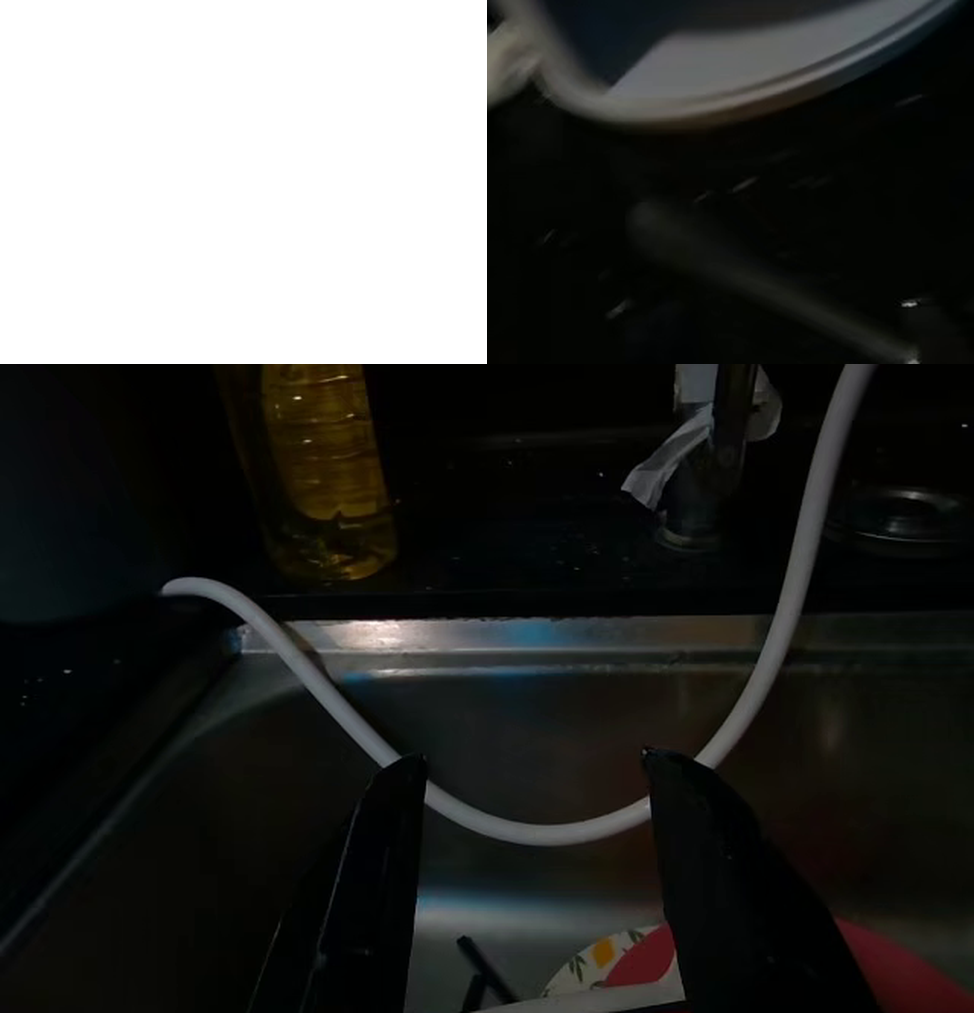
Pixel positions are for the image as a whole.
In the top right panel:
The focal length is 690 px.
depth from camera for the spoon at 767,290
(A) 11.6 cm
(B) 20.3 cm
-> B
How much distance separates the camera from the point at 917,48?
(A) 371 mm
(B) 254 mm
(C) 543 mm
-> B
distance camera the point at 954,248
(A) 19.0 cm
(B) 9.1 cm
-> A
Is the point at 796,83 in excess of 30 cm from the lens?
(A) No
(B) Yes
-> A
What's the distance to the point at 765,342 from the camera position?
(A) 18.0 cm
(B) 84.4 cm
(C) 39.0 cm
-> A
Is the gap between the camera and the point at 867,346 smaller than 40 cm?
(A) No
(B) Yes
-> B
